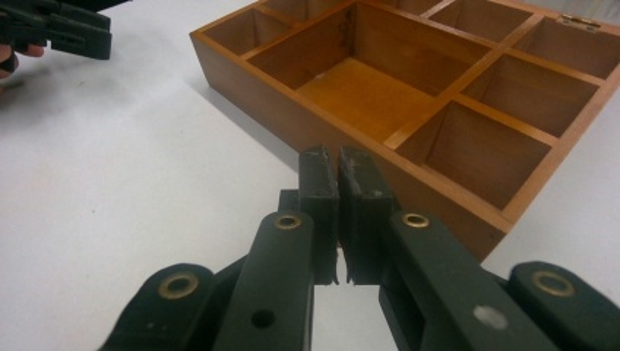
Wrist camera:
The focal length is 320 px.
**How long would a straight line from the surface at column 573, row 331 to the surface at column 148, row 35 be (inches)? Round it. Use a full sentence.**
The distance from the surface at column 573, row 331 to the surface at column 148, row 35 is 17 in.

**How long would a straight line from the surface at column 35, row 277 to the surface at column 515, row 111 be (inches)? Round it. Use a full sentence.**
The distance from the surface at column 35, row 277 to the surface at column 515, row 111 is 13 in.

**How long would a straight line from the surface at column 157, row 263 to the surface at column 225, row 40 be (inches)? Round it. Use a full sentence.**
The distance from the surface at column 157, row 263 to the surface at column 225, row 40 is 7 in.

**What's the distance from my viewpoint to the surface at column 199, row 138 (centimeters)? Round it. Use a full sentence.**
The surface at column 199, row 138 lies at roughly 25 cm from the camera.

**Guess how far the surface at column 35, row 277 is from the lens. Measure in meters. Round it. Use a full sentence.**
The range from the camera to the surface at column 35, row 277 is 0.18 m.

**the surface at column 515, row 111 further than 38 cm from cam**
nope

